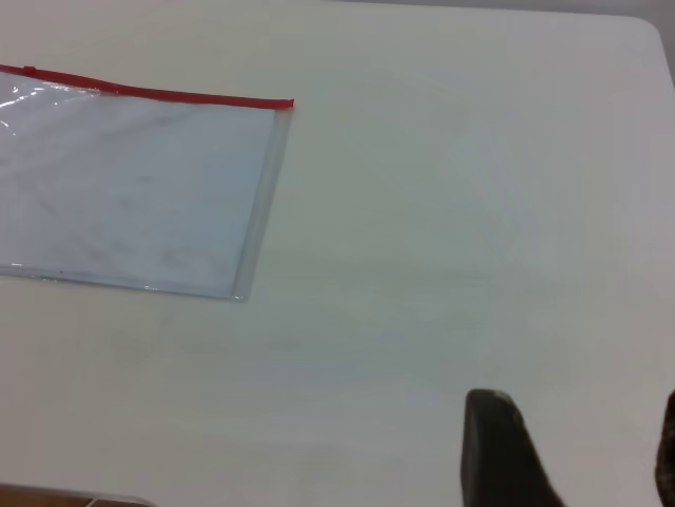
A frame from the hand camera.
Report the depth value at pixel x=244, y=329. (in cm) Reply in plain English.
Answer:
In this image, the depth of pixel x=244, y=329 is roughly 52.3cm.
Is it more than 45cm from the camera to pixel x=402, y=180? (Y/N)
Answer:
Y
Given pixel x=398, y=181 and pixel x=467, y=357, return the one farther from the camera. Reply in plain English.
Answer:
Looking at pixel x=398, y=181 and pixel x=467, y=357, the one further back is pixel x=398, y=181.
Looking at this photo, what's the depth of pixel x=304, y=249? (in cm) Reply in plain English.
Answer:
From the viewpoint of this photo, pixel x=304, y=249 is 56.3cm away.
Find the depth of pixel x=203, y=327. (in cm) Reply in plain English.
Answer:
From the viewpoint of this photo, pixel x=203, y=327 is 52.5cm away.
What's the camera depth reading for pixel x=349, y=464? (in cm) Reply in plain English.
Answer:
The distance between the lens and pixel x=349, y=464 is 46.4cm.
